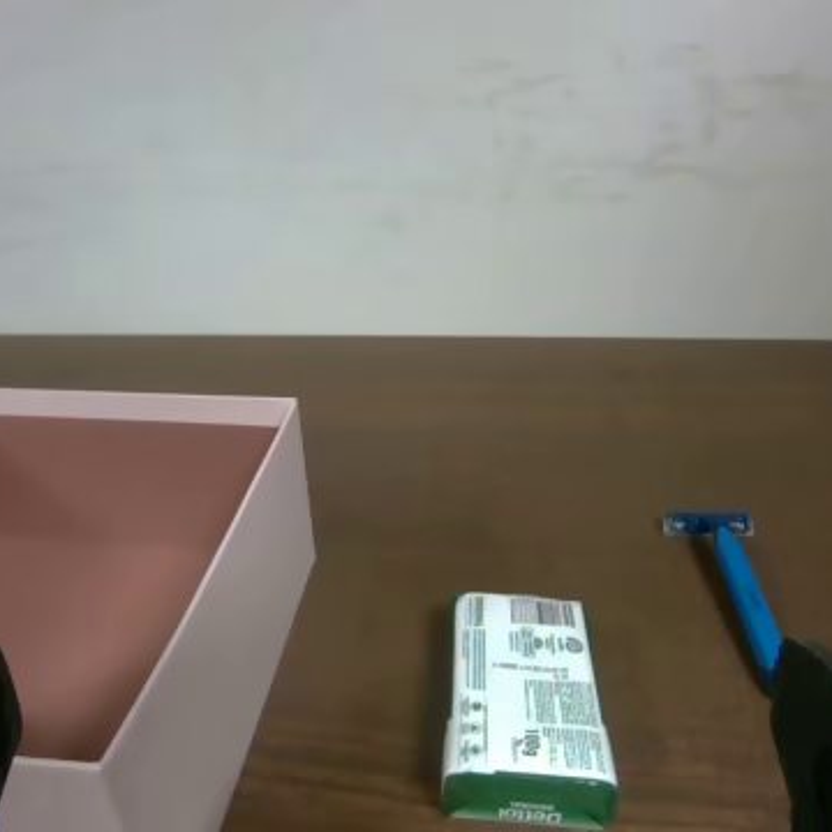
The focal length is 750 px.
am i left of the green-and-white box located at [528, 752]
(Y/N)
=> Y
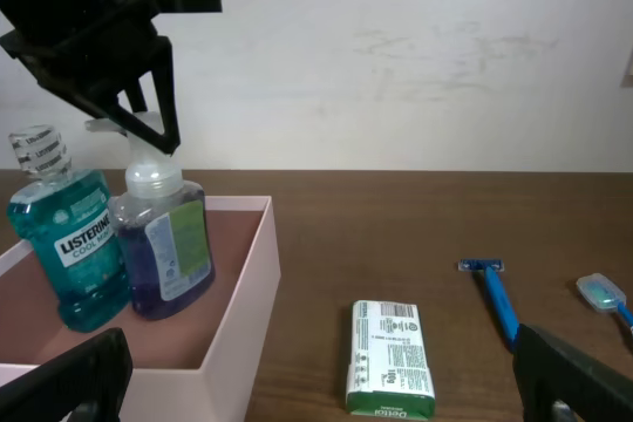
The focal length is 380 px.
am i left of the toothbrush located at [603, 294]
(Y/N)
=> Y
